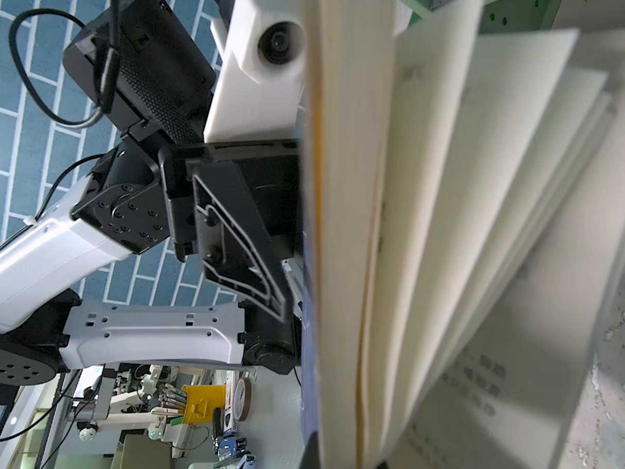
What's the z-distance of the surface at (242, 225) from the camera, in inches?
Roughly 5.8 inches.
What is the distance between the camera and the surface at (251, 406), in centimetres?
Roughly 77.6 centimetres from the viewpoint.
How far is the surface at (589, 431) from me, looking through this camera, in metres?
Close to 0.220 metres.
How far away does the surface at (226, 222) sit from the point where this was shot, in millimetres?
The surface at (226, 222) sits about 153 millimetres away.
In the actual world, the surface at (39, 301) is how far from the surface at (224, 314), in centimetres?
18.0 centimetres or so.
